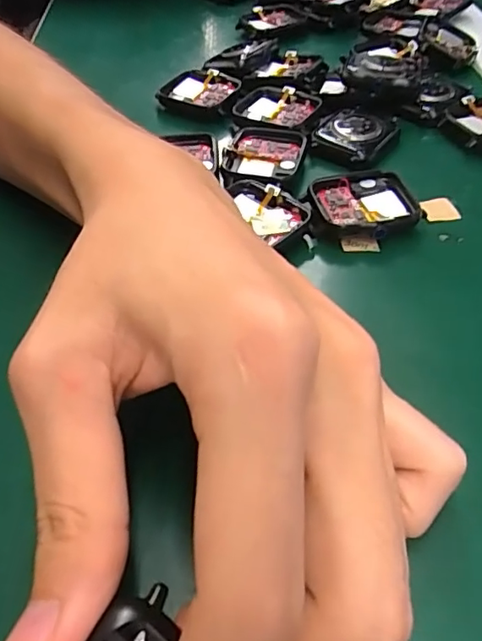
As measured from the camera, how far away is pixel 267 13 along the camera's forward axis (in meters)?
0.38

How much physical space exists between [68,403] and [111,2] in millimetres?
420

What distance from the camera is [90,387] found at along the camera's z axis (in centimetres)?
12.2

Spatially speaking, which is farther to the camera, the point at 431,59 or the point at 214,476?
the point at 431,59

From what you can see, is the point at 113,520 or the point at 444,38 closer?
the point at 113,520

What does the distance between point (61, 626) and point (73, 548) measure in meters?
0.01

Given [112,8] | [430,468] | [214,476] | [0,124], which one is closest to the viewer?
[214,476]

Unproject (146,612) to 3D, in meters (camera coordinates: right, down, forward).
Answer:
(-0.019, 0.057, 0.108)

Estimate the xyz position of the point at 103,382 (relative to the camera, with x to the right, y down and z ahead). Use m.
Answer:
(-0.032, 0.014, 0.124)

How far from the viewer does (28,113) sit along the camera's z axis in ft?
0.65

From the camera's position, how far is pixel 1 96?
21.4 centimetres

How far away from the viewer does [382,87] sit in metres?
0.29

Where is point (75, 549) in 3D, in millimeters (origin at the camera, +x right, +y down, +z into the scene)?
(-33, 45, 108)

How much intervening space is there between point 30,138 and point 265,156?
0.373ft

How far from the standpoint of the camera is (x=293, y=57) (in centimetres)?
32.8

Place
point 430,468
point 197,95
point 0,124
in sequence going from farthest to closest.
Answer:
1. point 197,95
2. point 0,124
3. point 430,468

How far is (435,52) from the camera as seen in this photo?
0.33 metres

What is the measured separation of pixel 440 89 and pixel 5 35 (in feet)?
0.75

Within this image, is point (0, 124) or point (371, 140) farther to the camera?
point (371, 140)

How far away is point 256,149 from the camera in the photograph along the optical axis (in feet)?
0.88

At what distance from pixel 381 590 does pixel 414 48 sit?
12.86 inches

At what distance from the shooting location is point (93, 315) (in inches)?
5.01

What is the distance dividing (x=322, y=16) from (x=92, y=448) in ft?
1.21
